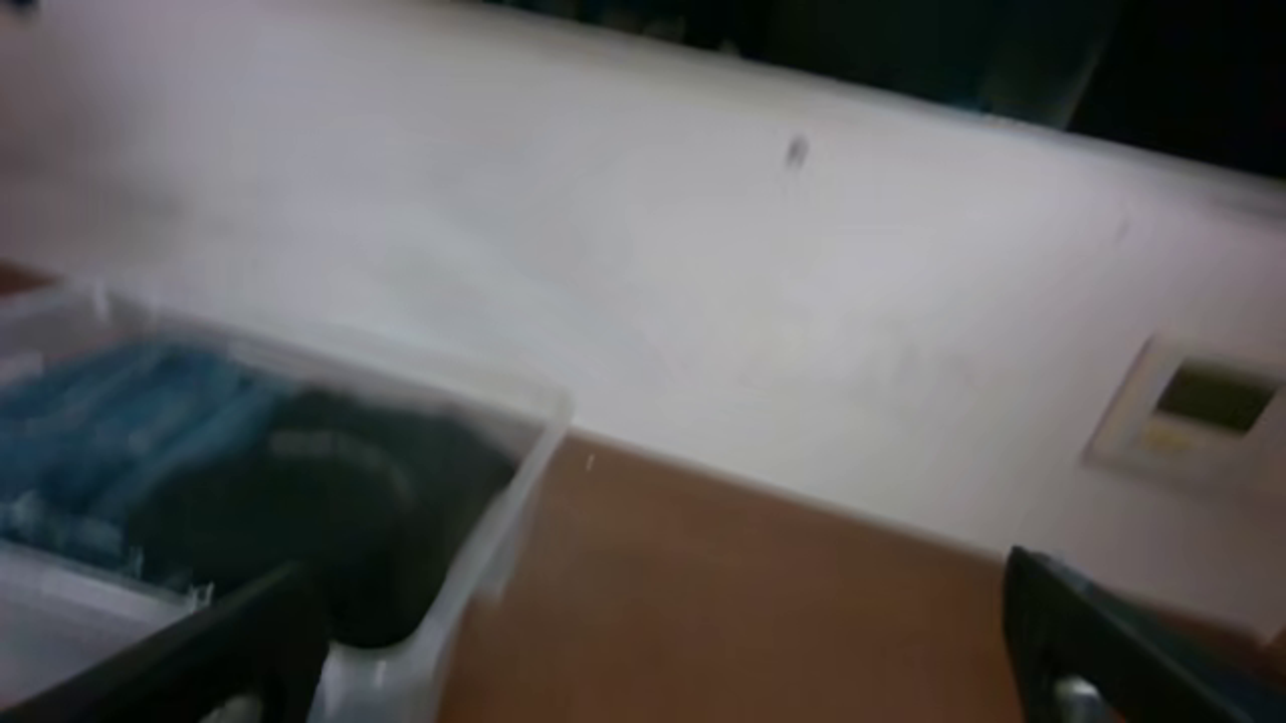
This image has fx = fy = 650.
- Estimate the small display's real width, not how big it looks in the image. Measure in cm. Format: JSON
- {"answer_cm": 4.8}
- In this picture, how far from the camera is the black garment at (354, 495) in cm? Format: JSON
- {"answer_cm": 32.0}
- depth from camera for the small display
Measure in cm. Format: JSON
- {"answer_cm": 55.3}
